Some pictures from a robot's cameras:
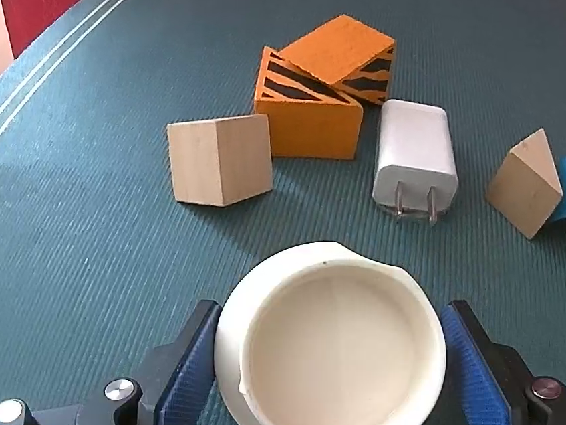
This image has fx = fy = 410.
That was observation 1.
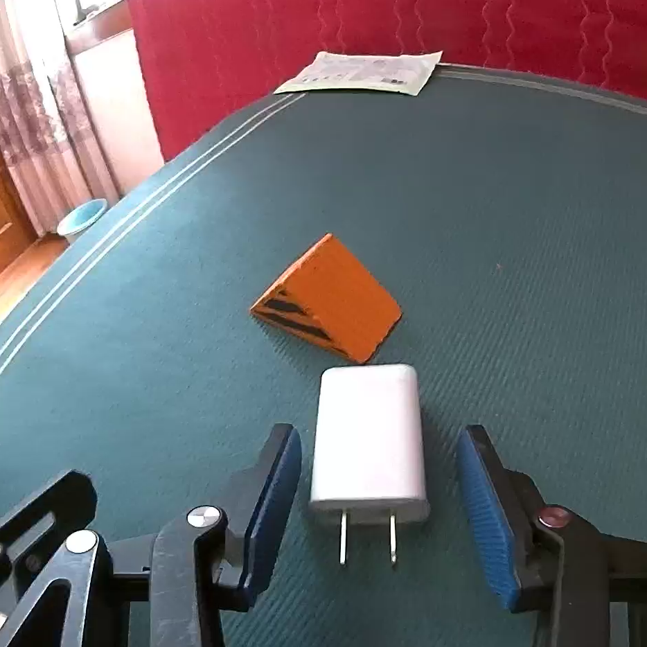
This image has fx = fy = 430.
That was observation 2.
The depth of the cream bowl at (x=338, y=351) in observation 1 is 9.8 cm.
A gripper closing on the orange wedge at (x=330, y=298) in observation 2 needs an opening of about 4.4 cm.
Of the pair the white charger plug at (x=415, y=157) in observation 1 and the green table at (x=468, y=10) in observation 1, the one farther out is the green table.
